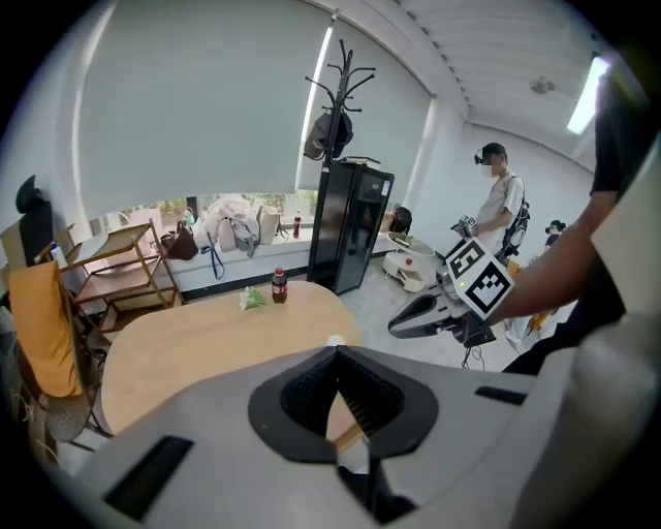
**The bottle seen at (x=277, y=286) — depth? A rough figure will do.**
around 57 cm

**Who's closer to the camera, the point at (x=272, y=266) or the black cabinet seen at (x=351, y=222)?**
the black cabinet seen at (x=351, y=222)

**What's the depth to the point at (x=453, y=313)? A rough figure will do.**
around 17 cm

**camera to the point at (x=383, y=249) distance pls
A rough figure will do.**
around 214 cm

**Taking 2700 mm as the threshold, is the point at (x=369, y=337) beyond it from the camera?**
no

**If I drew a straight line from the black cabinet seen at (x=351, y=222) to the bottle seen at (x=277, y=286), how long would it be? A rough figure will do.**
around 66 cm

